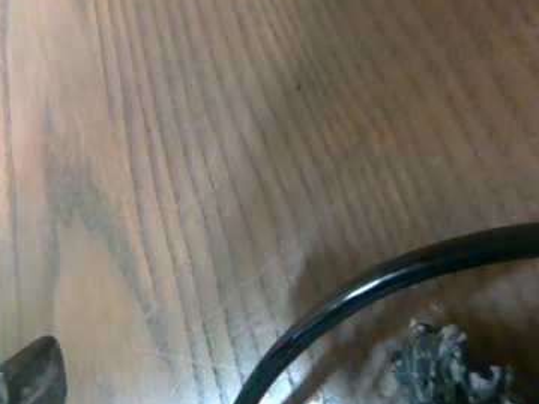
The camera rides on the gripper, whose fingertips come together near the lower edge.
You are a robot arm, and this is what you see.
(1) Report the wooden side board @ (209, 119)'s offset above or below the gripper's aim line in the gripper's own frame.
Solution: up 3.4 centimetres
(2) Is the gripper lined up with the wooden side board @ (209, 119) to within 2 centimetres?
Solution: no
